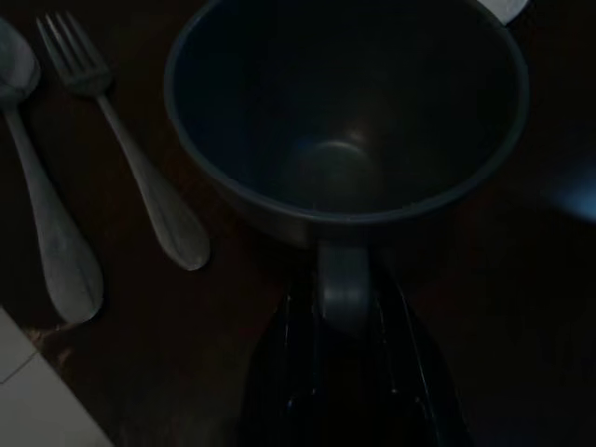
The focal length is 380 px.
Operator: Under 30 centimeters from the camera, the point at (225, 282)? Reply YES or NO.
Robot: YES
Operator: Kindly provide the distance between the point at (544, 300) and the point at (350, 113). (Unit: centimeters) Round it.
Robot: 12 centimeters
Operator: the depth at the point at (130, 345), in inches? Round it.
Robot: 6 inches
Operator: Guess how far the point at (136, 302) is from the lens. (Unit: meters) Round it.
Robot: 0.16 meters
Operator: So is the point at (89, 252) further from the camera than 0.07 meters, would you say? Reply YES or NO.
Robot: YES
